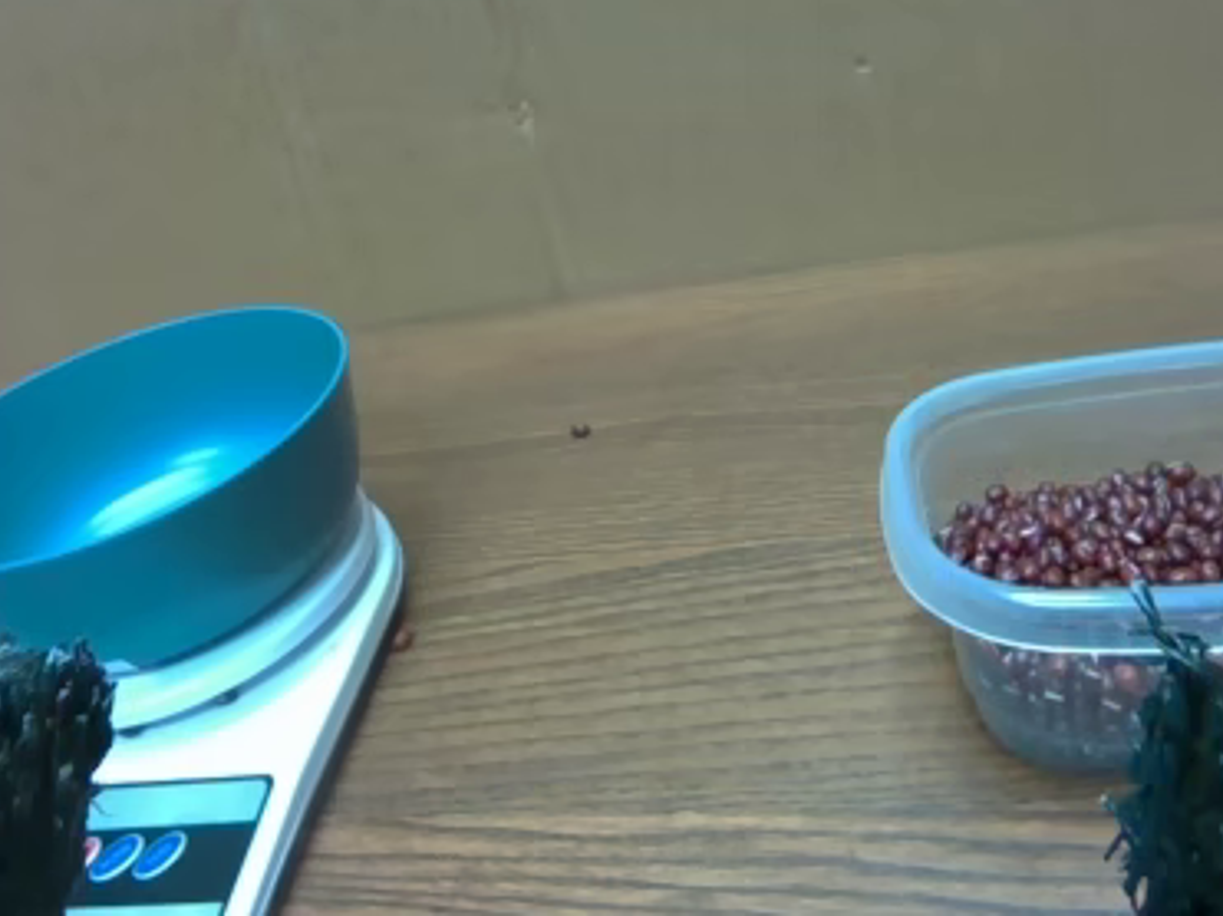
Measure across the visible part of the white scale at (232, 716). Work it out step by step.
True size ≈ 7.1 cm
Edge pixels: (139, 673), (336, 757)
Size in the image = sqrt((336 - 139)^2 + (757 - 673)^2) = 214 px
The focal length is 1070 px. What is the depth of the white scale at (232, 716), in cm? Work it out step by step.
Distance = focal length * true size / size in the image = 1070 * 7.1 / 214 = 35.5 cm
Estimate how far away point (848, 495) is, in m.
0.42
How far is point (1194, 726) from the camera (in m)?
0.09
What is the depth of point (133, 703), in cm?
34.3
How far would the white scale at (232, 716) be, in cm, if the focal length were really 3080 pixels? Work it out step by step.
Distance = focal length * true size / size in the image = 3080 * 7.1 / 214 = 102.2 cm
